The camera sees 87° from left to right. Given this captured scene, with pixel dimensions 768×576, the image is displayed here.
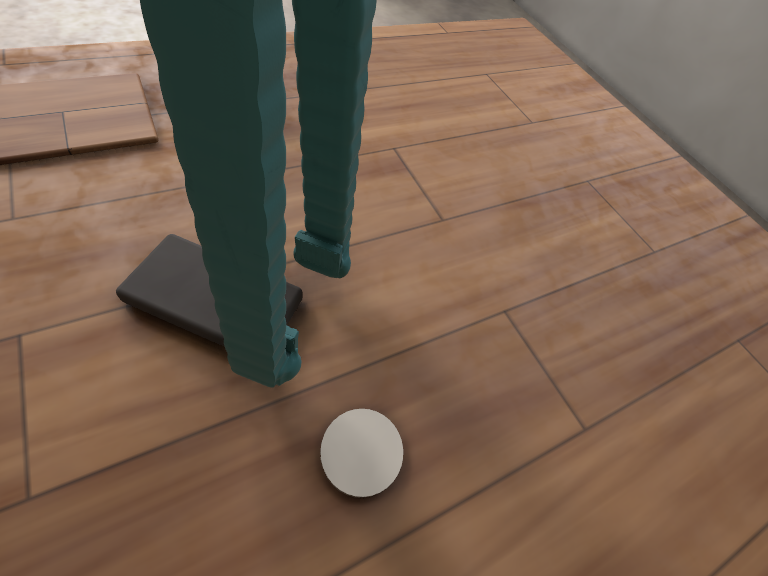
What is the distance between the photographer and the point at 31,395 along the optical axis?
282 millimetres

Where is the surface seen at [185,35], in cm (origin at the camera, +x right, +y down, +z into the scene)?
(-5.3, -6.7, 10.7)

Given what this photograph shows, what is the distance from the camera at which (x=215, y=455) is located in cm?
28.1

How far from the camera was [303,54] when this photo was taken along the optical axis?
0.192 m

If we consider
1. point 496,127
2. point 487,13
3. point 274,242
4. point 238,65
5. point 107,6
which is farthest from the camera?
point 487,13

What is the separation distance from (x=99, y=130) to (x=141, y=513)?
1.213 ft

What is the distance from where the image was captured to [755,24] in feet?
5.565

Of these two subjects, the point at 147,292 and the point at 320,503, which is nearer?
the point at 320,503

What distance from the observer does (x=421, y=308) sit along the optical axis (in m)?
0.374

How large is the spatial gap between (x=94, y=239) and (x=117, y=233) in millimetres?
18

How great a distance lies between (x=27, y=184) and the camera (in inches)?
14.76

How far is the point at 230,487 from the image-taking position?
0.272 m

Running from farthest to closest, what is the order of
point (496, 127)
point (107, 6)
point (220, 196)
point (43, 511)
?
point (107, 6)
point (496, 127)
point (43, 511)
point (220, 196)

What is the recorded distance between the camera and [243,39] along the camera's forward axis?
10.3cm

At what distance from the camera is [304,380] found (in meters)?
0.320

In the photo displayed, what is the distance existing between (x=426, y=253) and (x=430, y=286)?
40 millimetres

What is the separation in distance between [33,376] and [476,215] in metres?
0.414

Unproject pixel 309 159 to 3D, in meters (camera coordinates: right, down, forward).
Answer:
(-0.046, -0.079, 0.250)

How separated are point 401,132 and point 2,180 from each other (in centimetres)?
40.9

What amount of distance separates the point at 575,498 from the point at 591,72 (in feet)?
8.872

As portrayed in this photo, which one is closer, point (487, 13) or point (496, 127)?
point (496, 127)

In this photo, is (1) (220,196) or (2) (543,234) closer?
(1) (220,196)

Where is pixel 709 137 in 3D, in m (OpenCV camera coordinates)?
(1.570, -0.726, 1.956)
